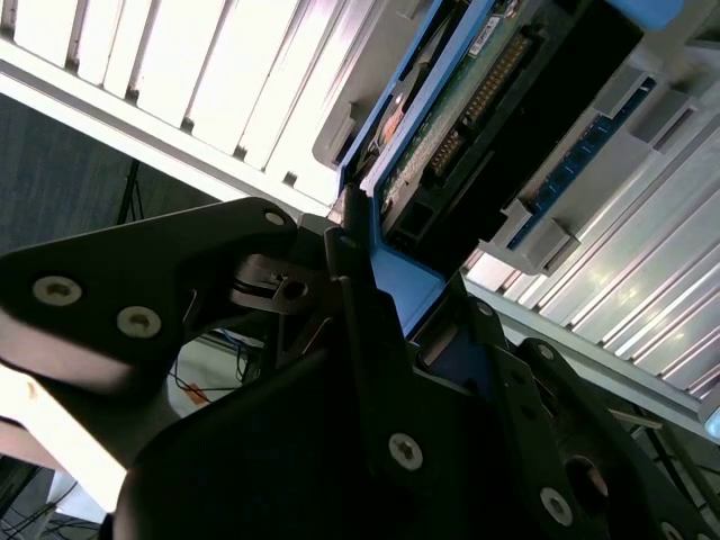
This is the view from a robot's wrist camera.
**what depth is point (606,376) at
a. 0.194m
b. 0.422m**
b

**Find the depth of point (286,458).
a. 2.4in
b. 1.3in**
a

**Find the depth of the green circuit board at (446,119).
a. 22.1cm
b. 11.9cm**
b

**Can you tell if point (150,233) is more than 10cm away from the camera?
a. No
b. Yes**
a

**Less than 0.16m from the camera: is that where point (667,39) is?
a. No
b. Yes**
a

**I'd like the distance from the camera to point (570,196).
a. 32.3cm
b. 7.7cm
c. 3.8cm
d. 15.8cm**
a

